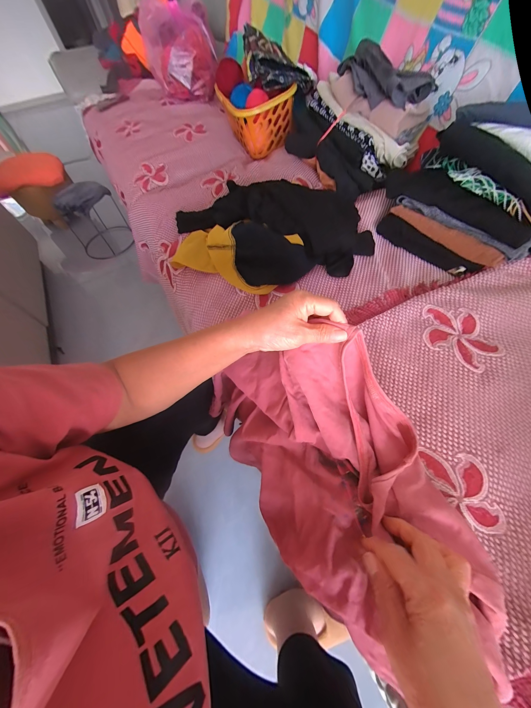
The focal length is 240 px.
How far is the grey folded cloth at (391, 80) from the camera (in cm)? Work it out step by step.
Endpoints: (345, 59), (421, 102)
Actual size ≈ 20.4 cm
Size in pixels = √((421 - 345)² + (102 - 59)²) = 87 px
Depth = focal length · actual size / size in pixels = 240 · 20.4 / 87 = 56.3 cm
